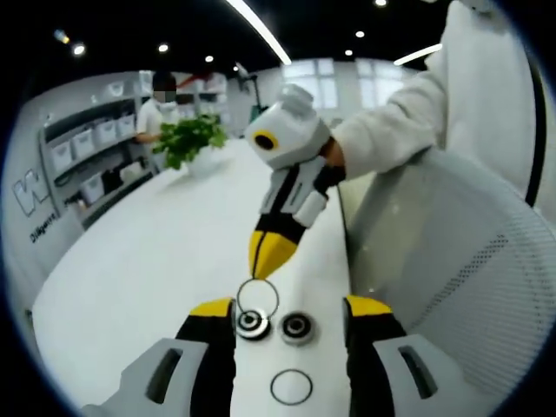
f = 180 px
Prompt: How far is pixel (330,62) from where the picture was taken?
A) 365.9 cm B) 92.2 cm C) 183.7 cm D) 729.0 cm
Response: A) 365.9 cm

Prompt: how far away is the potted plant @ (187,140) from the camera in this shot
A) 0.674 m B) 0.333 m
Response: A) 0.674 m

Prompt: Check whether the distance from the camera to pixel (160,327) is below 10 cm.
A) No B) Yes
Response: A) No

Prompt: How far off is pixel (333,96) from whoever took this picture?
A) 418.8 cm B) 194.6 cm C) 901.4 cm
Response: A) 418.8 cm

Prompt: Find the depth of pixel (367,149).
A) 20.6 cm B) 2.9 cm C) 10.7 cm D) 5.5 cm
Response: A) 20.6 cm

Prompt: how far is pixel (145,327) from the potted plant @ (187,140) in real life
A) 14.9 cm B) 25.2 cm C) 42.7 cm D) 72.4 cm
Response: D) 72.4 cm

